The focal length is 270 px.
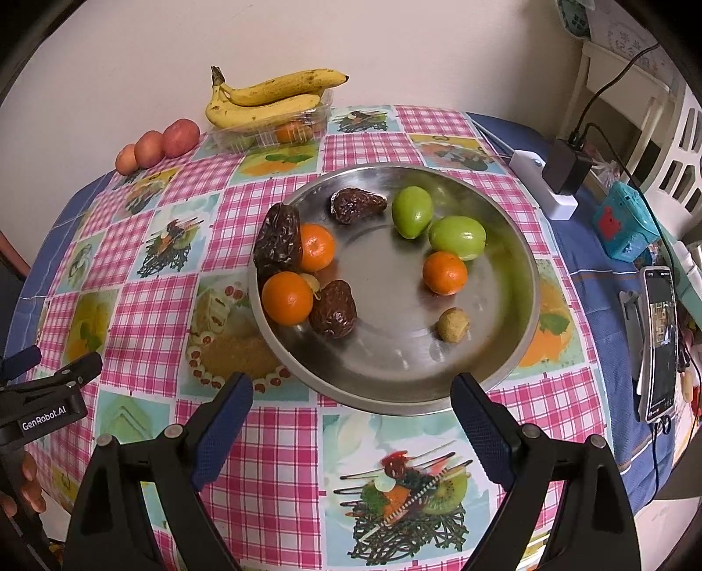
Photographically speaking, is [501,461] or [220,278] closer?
[501,461]

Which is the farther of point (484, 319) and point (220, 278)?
point (220, 278)

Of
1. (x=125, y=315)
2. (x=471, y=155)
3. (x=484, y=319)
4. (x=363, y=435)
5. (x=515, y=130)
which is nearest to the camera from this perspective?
(x=363, y=435)

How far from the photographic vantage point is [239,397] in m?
0.09

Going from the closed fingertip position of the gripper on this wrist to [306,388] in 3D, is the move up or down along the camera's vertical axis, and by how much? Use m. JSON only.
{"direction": "down", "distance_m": 0.027}

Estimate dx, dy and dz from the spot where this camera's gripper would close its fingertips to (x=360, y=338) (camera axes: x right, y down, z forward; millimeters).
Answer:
(7, -8, 76)

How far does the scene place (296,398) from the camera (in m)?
0.18

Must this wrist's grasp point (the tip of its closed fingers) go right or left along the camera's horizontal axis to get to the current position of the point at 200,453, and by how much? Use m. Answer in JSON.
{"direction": "left", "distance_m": 0.044}

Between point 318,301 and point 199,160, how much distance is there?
385mm

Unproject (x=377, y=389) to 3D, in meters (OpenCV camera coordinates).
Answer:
(0.019, 0.060, 0.177)

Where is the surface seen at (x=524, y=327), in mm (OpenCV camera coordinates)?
(128, 19, 166)

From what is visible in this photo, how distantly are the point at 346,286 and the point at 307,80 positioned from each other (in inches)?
12.91

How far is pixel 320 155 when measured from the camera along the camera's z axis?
0.32m

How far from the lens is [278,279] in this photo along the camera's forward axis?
17.4cm

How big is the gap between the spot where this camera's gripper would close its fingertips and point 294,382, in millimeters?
79

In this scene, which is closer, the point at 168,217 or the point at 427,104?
the point at 168,217

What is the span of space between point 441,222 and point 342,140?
8.95 inches

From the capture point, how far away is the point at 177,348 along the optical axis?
20.7 centimetres

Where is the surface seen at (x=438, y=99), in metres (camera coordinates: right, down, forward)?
(0.174, -0.394, 0.395)

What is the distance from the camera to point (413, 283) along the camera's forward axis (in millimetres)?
226

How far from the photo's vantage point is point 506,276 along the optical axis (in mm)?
210

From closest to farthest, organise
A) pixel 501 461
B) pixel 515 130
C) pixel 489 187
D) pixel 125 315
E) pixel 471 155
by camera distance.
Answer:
pixel 501 461 → pixel 125 315 → pixel 489 187 → pixel 471 155 → pixel 515 130

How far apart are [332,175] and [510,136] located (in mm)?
384

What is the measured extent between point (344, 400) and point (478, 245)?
0.17m

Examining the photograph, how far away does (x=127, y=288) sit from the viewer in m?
0.24

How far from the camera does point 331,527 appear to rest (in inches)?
5.29

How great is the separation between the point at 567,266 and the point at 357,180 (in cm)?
25.1
